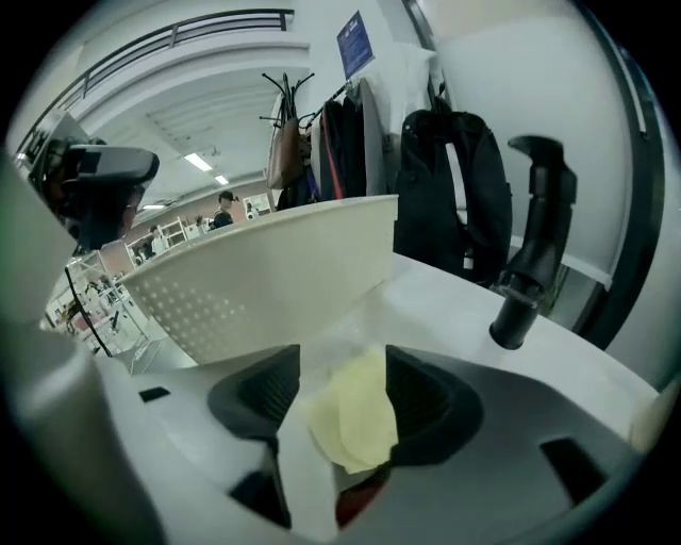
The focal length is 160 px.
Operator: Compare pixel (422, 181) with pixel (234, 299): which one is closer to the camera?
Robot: pixel (234, 299)
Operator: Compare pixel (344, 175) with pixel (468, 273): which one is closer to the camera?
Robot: pixel (468, 273)
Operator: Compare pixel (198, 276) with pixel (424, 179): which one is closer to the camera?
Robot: pixel (198, 276)
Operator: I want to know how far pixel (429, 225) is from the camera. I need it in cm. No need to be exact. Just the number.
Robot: 34
